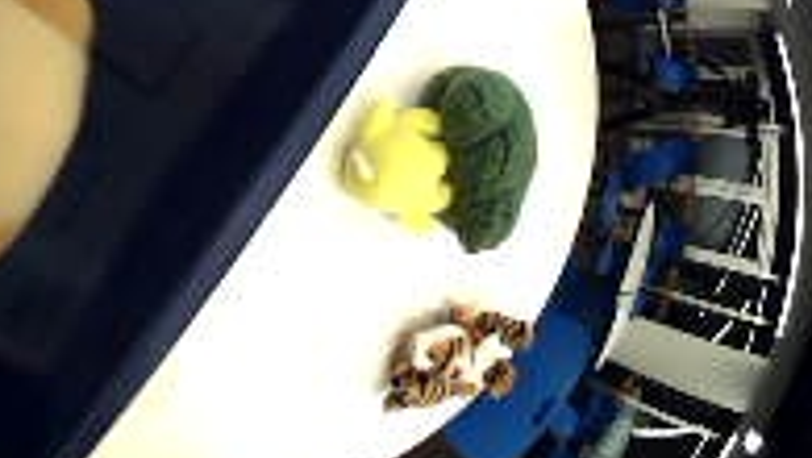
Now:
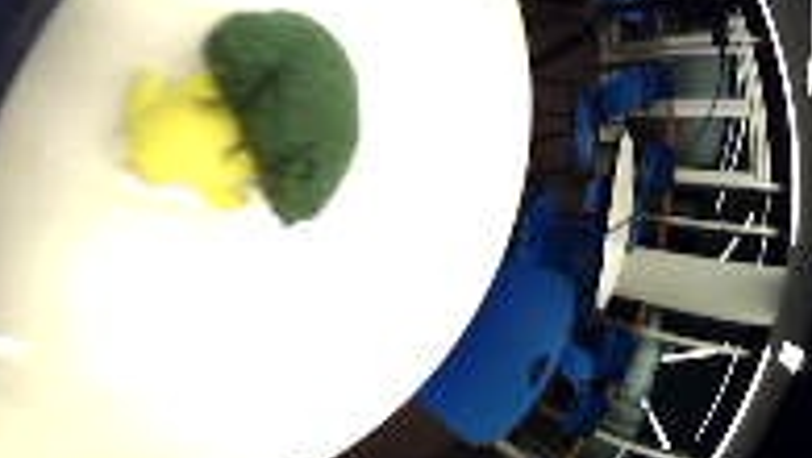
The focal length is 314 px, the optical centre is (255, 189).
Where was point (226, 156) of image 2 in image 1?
[439, 184]
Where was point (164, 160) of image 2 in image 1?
[394, 186]
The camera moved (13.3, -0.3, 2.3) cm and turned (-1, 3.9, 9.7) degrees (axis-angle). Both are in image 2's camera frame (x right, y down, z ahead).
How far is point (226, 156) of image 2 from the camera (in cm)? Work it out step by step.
In image 1: (439, 184)
Lens distortion: too large to triangulate
Depth: about 19.1 cm
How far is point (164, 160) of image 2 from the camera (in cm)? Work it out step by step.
In image 1: (394, 186)
Lens distortion: small
With the camera's turn undone = (394, 186) rotated by (1, -3.9, -9.7) degrees = (367, 160)
Parallax in x = 367 - 164 = 203 px
Pixels from centre = 367 - 255 = 112 px
Depth = (focal length * move right - pixels from centre * move ahead) / parallax = (314 * 13.3 - 112 * 2.3) / 203 = (4176.2 - 257.6) / 203 = 3918.6 / 203 = 19.3 cm
